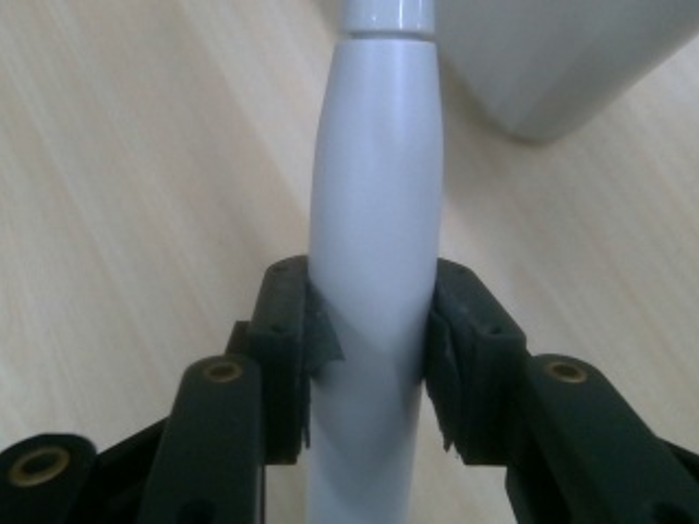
What distance is the handle at (372, 271) from the camera at? [millimeters] Just the number. Answer: 84
Check which of pixel (51, 263) and pixel (697, 470) is farther from the camera. Answer: pixel (51, 263)
Say which is nearer to the lens: pixel (442, 44) or pixel (573, 363). Answer: pixel (573, 363)
What's the camera depth reading for pixel (51, 249)? [millimeters] Just the number. Answer: 188
please estimate depth for pixel (136, 55)
[millimeters] Just the number. Answer: 205
what is distance of pixel (529, 330) to the camera
[millimeters] Just the number. Answer: 199
distance pixel (51, 249) and the handle at (372, 271)
[millimeters] Just the number. Answer: 165
